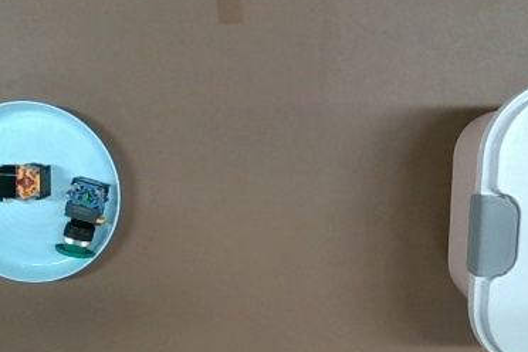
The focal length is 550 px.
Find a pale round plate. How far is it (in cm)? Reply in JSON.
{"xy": [9, 236], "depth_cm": 57.8}
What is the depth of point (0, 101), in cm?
55.8
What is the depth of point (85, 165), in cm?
56.6
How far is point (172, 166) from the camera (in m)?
0.57
